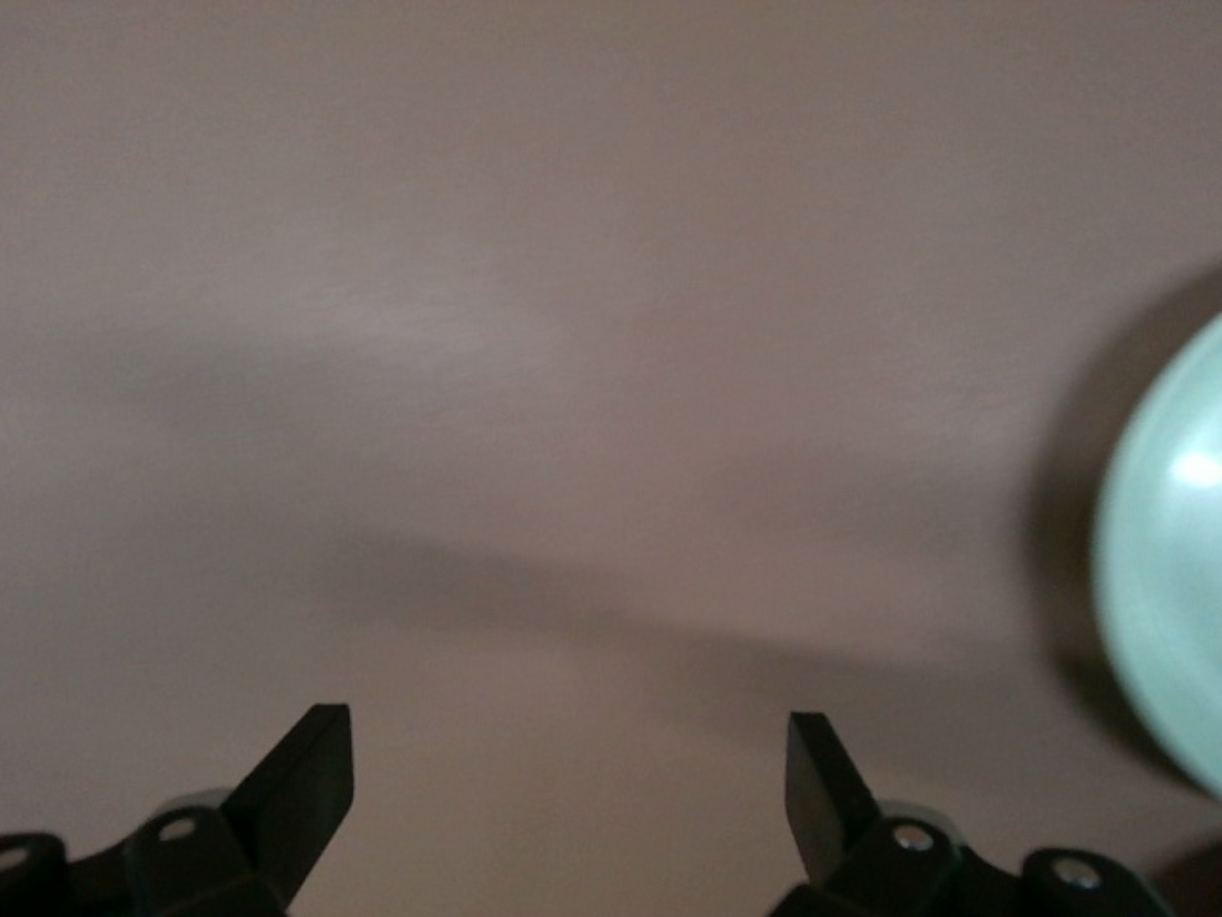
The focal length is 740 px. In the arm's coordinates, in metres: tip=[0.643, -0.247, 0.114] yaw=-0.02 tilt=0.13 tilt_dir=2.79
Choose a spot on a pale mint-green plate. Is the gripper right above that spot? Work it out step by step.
Pale mint-green plate: at (1159, 507)
Spot straight below the gripper: (627, 616)
Error right in the picture ≈ 0.180 m
Error up in the picture ≈ 0.043 m
Picture right, in the arm's axes = (cos(yaw), sin(yaw)) = (cos(-0.02), sin(-0.02)) = (1.000, -0.020)
Picture up, in the arm's axes = (-sin(yaw), cos(yaw)) = (0.020, 1.000)
Move = error right · picture right + error up · picture up = 0.180 · (1.000, -0.020) + 0.043 · (0.020, 1.000) = (0.181, 0.039) m
Target = tip + move = (0.643, -0.247) + (0.181, 0.039) = (0.824, -0.208) m
Distance to move = √(0.181² + 0.039²) = 0.185 m
Lined up (within 0.02 m)? 0.185 ≥ 0.02, so no
